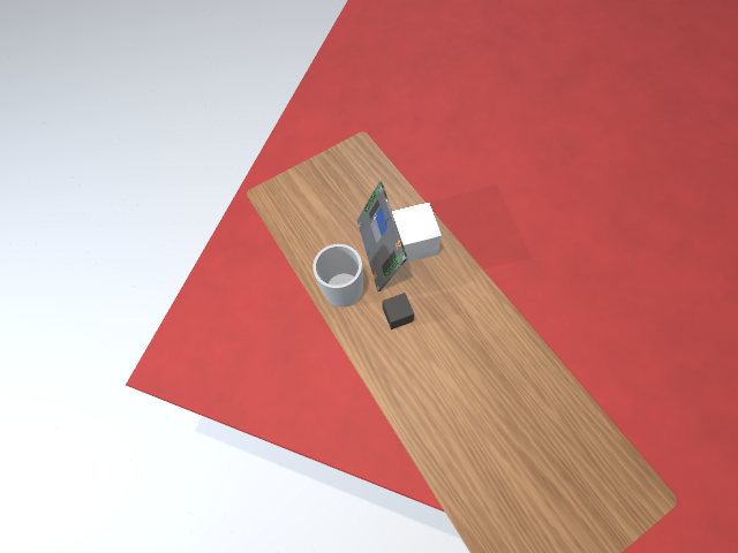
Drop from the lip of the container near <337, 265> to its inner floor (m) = 0.08
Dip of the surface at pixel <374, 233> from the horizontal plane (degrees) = 66
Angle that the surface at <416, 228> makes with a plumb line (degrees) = 90
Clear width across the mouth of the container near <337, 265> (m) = 0.06
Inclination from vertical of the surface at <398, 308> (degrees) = 90
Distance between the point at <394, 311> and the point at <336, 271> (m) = 0.11
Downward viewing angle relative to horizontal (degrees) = 65
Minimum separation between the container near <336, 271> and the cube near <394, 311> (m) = 0.03
